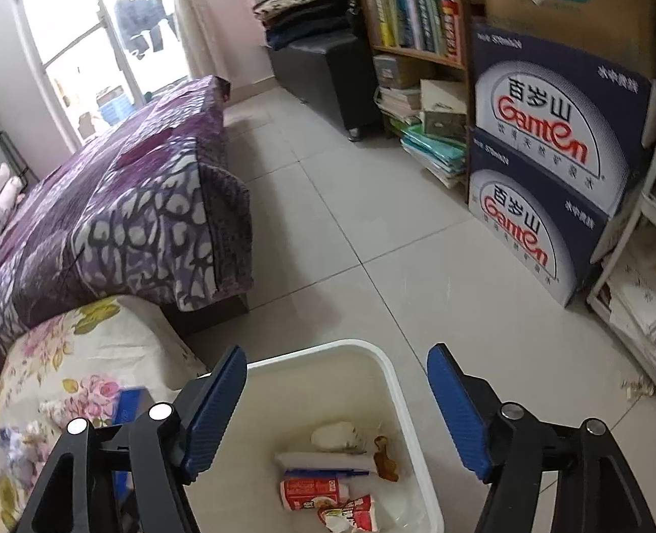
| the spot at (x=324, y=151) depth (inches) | 44.2 |
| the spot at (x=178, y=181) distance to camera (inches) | 18.1 |
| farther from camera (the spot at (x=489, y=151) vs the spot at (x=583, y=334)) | spot at (x=489, y=151) |
